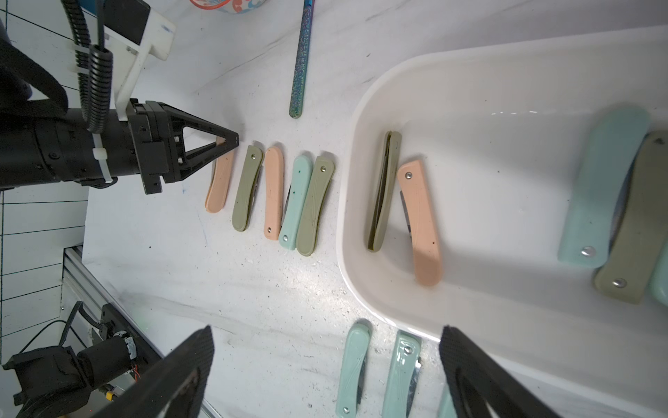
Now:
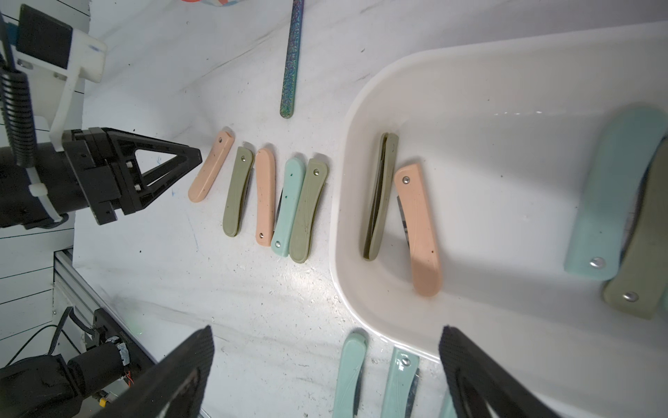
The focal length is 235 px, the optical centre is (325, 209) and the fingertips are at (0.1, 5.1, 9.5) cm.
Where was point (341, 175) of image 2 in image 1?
[347, 170]
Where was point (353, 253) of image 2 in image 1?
[358, 245]
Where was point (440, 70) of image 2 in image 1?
[443, 72]
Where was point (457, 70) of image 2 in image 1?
[459, 72]
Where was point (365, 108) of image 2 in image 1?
[370, 107]
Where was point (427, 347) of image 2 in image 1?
[429, 333]
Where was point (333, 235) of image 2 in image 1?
[340, 228]
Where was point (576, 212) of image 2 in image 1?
[568, 205]
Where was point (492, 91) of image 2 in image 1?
[490, 92]
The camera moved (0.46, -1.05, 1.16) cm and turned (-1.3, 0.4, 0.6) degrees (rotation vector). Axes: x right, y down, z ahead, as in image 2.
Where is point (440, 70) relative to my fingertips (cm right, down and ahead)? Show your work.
Same point in image 1: (443, 72)
Lens distortion: small
Without the rotation = (443, 72) rotated by (1.3, -0.4, -0.6) degrees = (441, 64)
Parallax in y = 64 - 70 = -6 px, too small to triangulate
Estimated depth ≈ 14.2 cm
Right of the camera ≈ 7.0 cm
Down from the camera ≈ -7.9 cm
From the fingertips = (right, down, depth) - fingertips = (7.0, -7.9, 14.2) - (0.1, 5.1, 9.5) = (6.9, -13.0, 4.7) cm
Is that point where the fingertips would close? no
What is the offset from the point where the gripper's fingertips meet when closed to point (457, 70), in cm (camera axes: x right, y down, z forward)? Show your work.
Same point in image 1: (459, 72)
Lens distortion: small
Without the rotation = (459, 72) rotated by (1.3, -0.4, -0.6) degrees = (457, 64)
Parallax in y = 64 - 70 = -6 px, too small to triangulate
Estimated depth ≈ 14.0 cm
Right of the camera ≈ 7.9 cm
Down from the camera ≈ -7.7 cm
From the fingertips = (right, down, depth) - fingertips = (7.9, -7.7, 14.0) - (0.1, 5.1, 9.5) = (7.8, -12.8, 4.5) cm
Is that point where the fingertips would close? no
